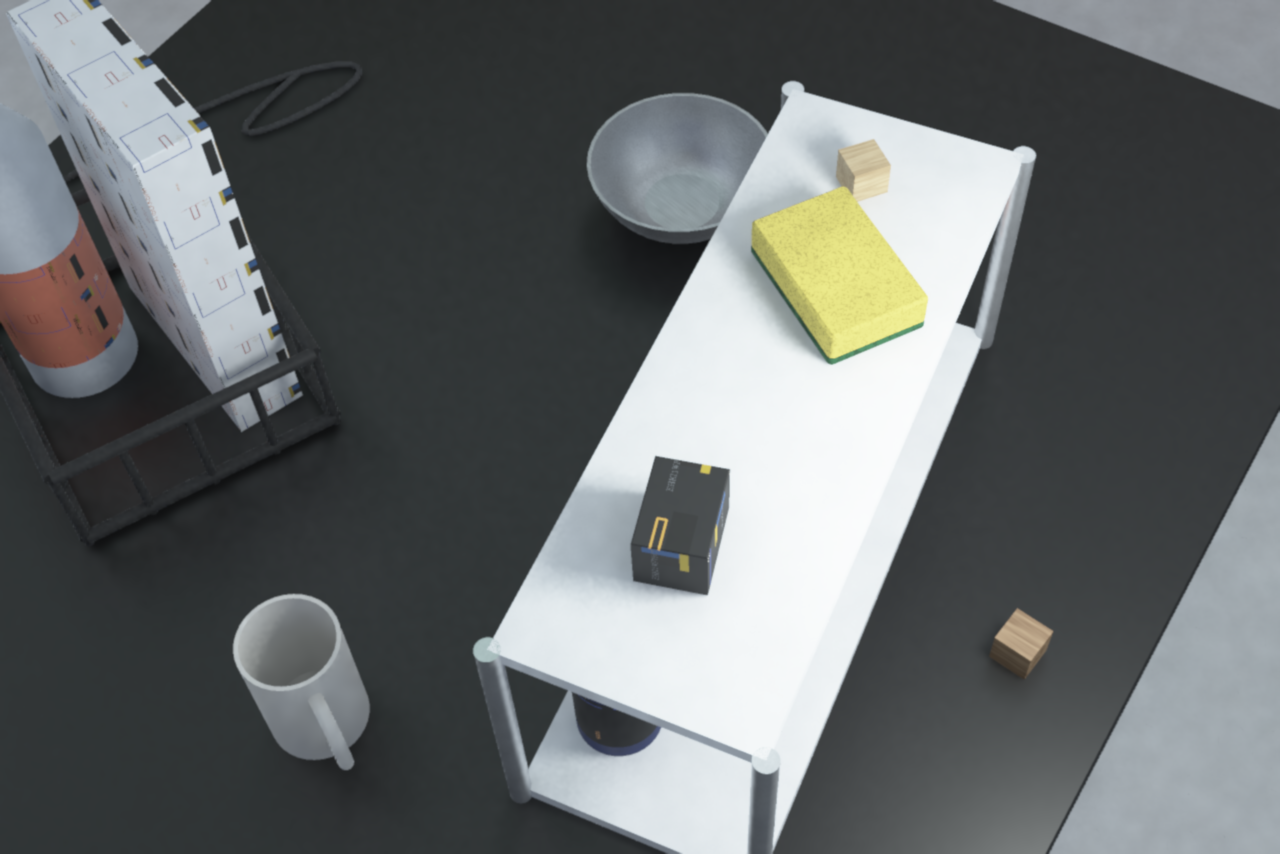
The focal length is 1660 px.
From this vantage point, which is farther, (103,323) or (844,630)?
(103,323)

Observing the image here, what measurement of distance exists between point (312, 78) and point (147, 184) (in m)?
0.48

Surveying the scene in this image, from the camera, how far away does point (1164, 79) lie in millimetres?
1496

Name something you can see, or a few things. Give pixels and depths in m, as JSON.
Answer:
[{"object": "block", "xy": [863, 170], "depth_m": 1.122}, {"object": "sponge", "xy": [838, 275], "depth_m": 1.067}]

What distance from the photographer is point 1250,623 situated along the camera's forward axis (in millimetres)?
2063

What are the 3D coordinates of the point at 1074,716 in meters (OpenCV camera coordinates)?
(0.301, 0.201, 1.152)

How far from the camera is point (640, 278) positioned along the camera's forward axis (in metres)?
1.39

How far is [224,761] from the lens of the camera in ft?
3.79

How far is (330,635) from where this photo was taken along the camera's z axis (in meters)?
1.13

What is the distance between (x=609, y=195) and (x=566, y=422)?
8.60 inches

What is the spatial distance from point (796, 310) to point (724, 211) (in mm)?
357

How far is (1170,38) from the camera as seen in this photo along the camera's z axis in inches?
104.34

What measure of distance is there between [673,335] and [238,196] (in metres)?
0.55

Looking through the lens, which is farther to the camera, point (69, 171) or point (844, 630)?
point (69, 171)

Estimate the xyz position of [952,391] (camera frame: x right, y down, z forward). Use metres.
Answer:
(0.244, -0.028, 1.296)

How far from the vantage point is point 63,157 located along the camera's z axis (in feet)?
4.88

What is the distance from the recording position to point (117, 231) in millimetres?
1279

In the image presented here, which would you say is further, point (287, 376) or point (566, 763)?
point (287, 376)
